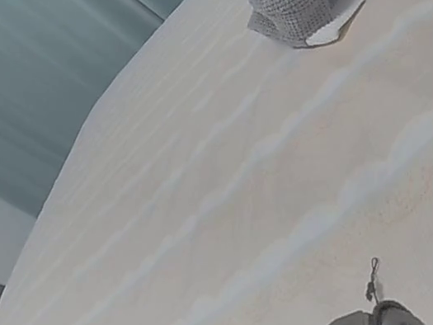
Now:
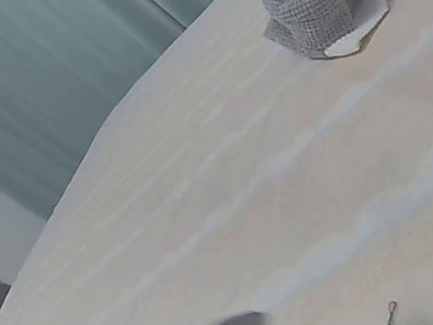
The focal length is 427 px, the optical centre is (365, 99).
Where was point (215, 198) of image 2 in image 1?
[210, 181]
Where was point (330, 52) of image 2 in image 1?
[311, 41]
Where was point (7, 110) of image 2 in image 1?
out of view
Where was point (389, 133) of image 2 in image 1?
[367, 114]
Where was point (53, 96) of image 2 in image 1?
[35, 93]
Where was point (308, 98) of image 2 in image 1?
[292, 85]
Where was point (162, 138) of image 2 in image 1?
[152, 129]
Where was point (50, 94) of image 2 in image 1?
[32, 90]
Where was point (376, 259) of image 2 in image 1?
[359, 224]
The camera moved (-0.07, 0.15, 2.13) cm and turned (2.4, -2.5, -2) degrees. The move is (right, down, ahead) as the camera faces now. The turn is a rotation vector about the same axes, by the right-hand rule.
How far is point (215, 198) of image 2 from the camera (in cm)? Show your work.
Same point in image 1: (210, 181)
Lens distortion: too large to triangulate
Depth ≈ 25.6 cm
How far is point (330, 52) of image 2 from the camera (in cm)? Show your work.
Same point in image 1: (311, 41)
Lens distortion: small
With the camera's turn undone = (311, 41) rotated by (-2.4, 2.5, 2) degrees = (332, 58)
Disparity in y = 58 - 52 = 6 px, too small to triangulate
Depth ≈ 25.8 cm
